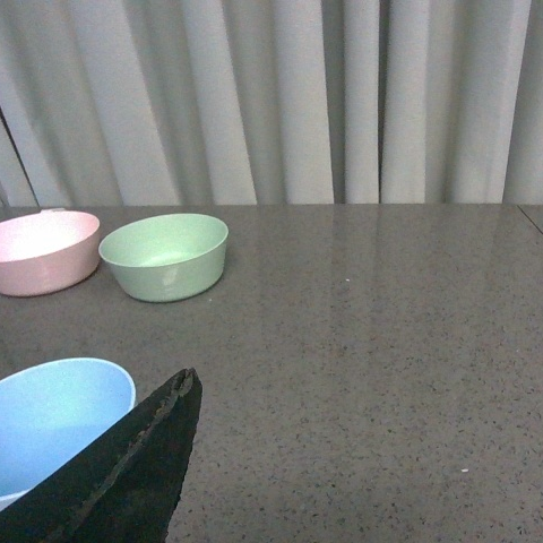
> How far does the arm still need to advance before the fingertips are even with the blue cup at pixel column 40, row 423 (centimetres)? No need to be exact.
Approx. 8 centimeters.
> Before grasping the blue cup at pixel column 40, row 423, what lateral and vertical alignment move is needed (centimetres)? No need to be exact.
15 centimeters left and 10 centimeters down.
